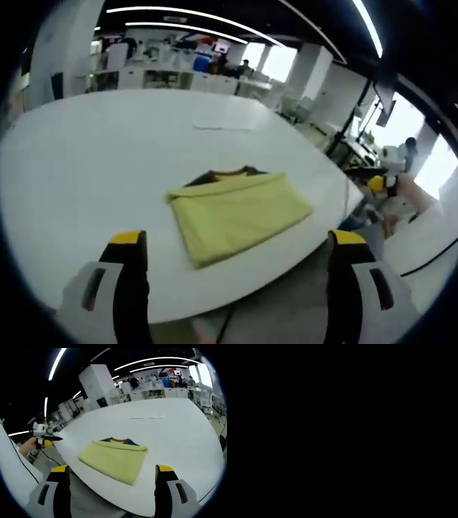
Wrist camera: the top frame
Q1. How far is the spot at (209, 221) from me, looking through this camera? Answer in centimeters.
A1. Approximately 31.2 centimeters

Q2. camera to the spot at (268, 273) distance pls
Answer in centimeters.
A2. Approximately 25.1 centimeters

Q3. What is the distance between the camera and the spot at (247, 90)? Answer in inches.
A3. Approximately 114.7 inches

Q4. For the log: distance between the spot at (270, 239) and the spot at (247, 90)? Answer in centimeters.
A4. Approximately 321.4 centimeters

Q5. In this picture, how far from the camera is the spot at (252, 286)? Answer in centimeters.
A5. Approximately 22.4 centimeters

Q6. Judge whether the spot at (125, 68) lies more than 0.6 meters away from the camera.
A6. Yes

